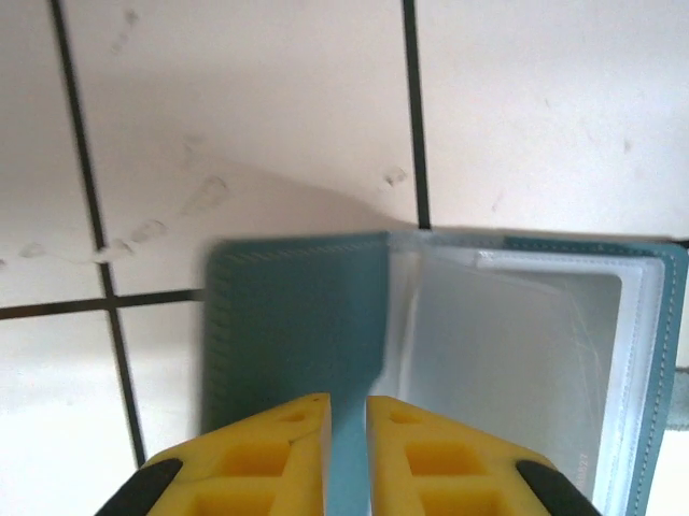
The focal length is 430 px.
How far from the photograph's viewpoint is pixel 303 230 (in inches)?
5.15

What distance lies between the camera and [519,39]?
12.4 cm

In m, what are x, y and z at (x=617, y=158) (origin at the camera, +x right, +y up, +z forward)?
(0.085, 0.031, 0.130)

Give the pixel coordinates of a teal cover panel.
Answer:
(291, 323)

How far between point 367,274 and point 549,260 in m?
0.057

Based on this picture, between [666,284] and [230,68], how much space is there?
15.0 cm

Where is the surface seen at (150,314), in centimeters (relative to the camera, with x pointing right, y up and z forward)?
(-6.1, -1.7, 13.4)

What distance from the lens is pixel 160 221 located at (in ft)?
0.425

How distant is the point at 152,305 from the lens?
0.133 metres

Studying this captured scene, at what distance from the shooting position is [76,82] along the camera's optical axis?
12.3cm

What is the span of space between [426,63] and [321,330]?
8.4 cm

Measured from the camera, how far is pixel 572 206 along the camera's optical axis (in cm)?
13.2

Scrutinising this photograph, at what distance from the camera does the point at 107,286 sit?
132mm

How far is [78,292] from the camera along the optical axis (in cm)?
13.2

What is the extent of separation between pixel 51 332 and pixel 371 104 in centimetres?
12.3
